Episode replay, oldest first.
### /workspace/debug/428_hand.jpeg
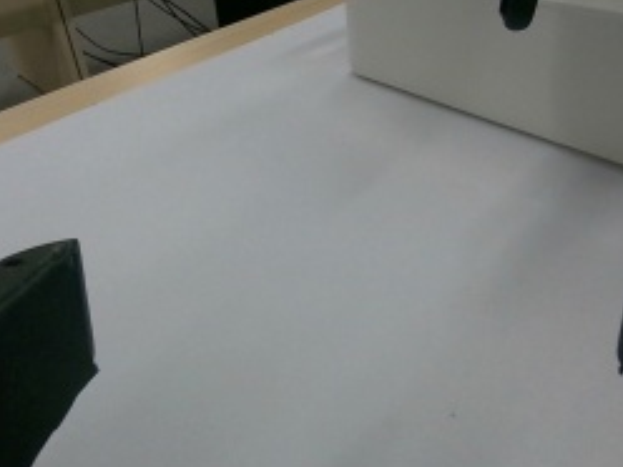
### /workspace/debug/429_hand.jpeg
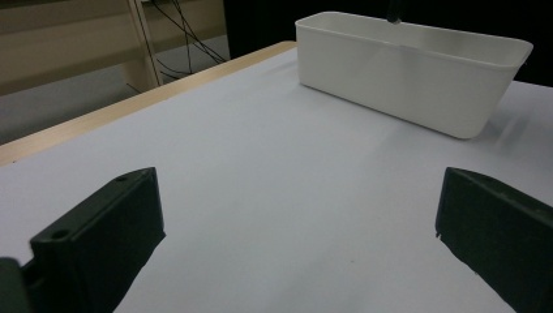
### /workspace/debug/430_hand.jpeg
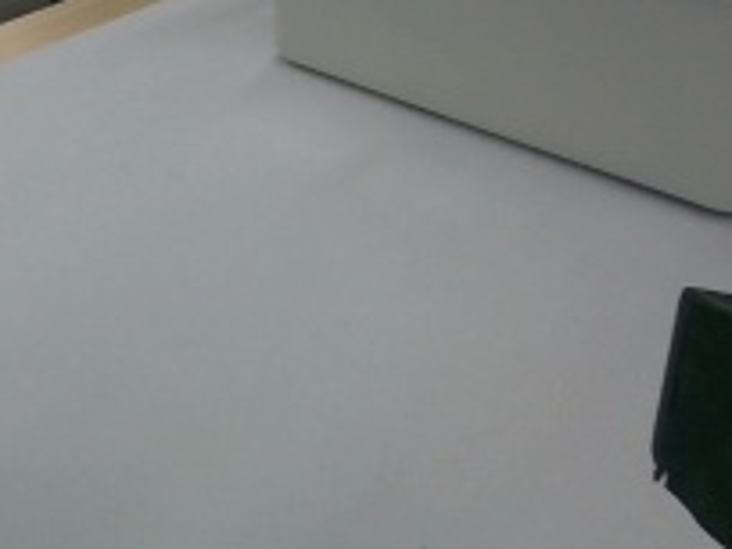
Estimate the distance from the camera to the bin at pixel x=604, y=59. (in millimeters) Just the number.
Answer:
354
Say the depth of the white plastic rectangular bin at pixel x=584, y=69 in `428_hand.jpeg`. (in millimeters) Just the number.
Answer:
325
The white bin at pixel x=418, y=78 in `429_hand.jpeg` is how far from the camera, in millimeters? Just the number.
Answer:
328
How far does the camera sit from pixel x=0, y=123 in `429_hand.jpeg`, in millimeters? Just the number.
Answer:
1636
